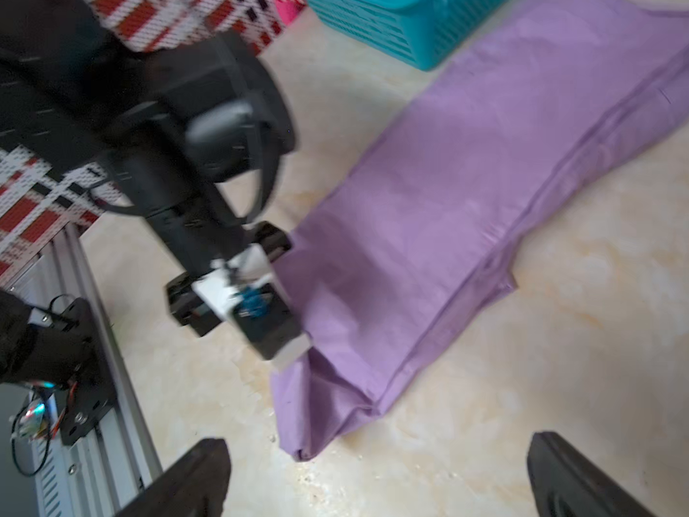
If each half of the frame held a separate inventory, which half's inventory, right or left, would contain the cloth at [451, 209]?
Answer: right
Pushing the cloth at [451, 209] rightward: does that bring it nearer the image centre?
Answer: no
